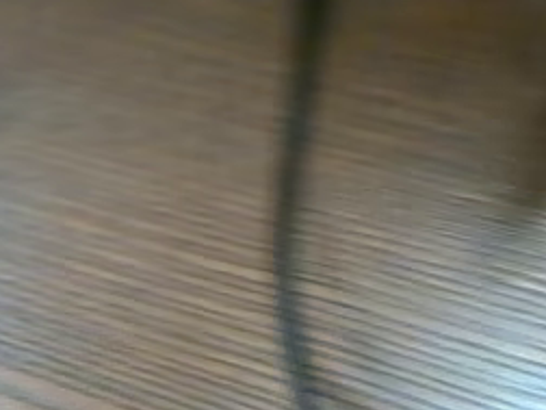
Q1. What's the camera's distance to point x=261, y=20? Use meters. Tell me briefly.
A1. Point x=261, y=20 is at a depth of 0.125 m.

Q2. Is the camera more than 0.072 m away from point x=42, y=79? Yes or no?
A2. Yes

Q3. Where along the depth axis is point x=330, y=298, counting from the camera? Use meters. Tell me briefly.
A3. Point x=330, y=298 appears at a camera distance of 0.137 m.

